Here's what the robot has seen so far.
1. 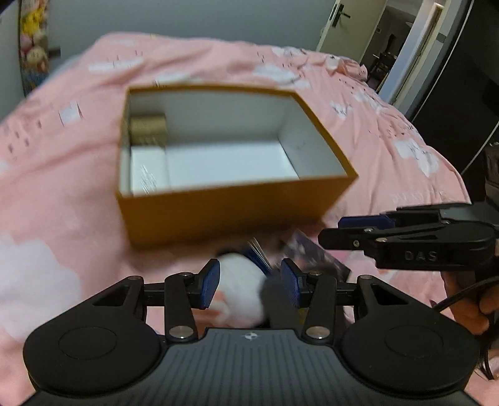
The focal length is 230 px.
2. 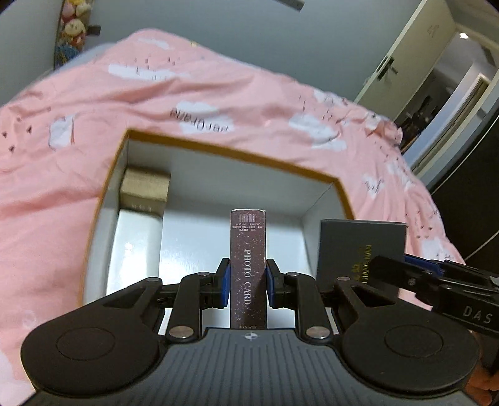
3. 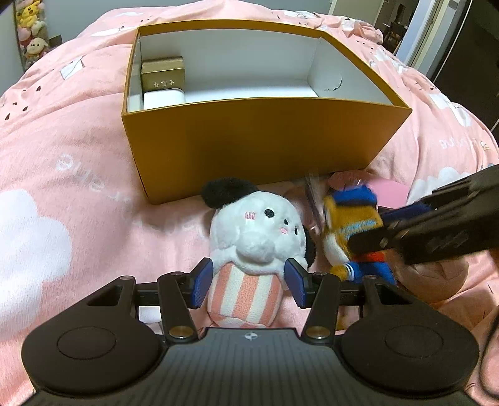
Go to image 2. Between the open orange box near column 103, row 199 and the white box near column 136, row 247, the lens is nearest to the open orange box.
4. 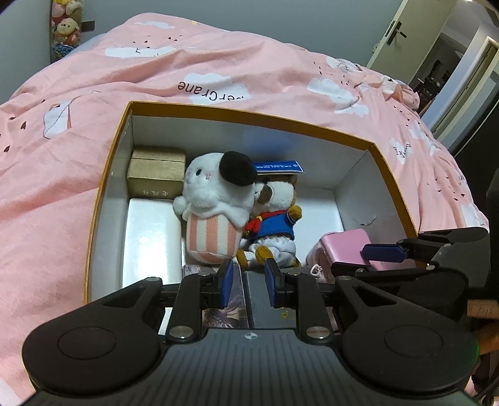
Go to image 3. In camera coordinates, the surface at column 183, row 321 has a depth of 6.5 centimeters.
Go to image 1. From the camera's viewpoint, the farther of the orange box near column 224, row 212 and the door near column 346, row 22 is the door.
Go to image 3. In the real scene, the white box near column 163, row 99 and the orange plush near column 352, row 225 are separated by 25.7 centimeters, point to point.
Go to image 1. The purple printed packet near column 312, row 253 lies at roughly 25.9 centimeters from the camera.
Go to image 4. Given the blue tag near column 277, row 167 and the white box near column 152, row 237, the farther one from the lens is the blue tag.
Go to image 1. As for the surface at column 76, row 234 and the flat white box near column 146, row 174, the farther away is the flat white box near column 146, row 174.
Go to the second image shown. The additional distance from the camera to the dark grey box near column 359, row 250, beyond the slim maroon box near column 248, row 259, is 2.5 centimeters.
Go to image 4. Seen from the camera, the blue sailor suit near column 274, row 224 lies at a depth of 23.1 centimeters.
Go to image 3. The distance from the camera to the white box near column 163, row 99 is 25.6 centimeters.
